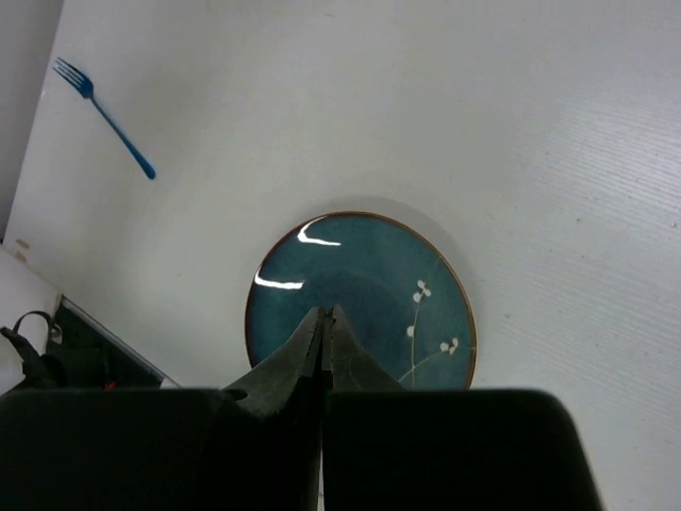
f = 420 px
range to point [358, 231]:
361 mm
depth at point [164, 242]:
483 mm
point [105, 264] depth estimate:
523 mm
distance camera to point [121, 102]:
506 mm
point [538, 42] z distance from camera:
322 mm
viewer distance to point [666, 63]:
291 mm
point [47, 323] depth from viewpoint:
567 mm
